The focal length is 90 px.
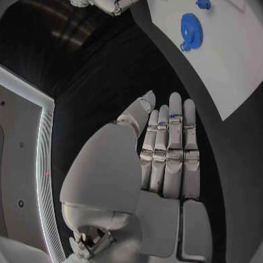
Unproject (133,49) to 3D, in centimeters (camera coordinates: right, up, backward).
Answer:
(2.7, 69.3, -84.8)

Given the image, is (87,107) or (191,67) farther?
(87,107)

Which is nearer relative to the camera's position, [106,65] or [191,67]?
[191,67]

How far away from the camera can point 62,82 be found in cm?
118.1

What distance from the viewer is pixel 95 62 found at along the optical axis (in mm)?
1041

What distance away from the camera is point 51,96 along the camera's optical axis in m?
1.25

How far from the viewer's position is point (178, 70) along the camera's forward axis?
0.29 metres

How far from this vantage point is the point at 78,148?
0.92m

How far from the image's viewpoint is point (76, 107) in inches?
41.19

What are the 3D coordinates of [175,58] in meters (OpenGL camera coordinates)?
(0.154, 0.205, -0.270)

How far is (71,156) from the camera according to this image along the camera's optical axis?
3.154ft

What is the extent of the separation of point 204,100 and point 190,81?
6.9cm

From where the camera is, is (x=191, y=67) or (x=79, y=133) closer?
(x=191, y=67)

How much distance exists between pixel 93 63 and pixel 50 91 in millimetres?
903

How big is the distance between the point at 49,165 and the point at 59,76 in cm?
112.9

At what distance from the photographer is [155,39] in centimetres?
35.5

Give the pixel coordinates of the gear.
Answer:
(188, 26)

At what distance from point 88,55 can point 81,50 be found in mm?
128
